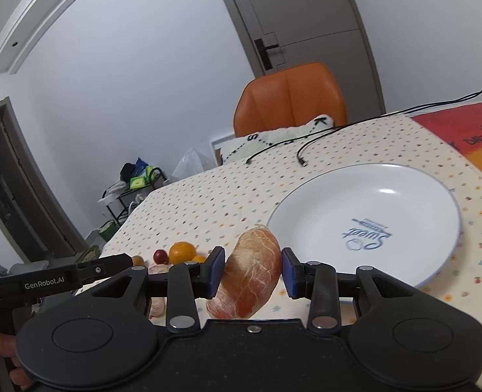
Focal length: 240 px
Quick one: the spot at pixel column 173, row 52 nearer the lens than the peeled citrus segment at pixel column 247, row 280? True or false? False
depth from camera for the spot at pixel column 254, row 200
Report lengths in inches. 16.2 in
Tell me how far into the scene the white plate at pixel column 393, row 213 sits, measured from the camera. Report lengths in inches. 9.5 in
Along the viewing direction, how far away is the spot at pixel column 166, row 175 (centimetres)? 206.8 cm
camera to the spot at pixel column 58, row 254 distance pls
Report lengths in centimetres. 256.3 cm
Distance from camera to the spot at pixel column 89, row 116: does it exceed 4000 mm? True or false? False
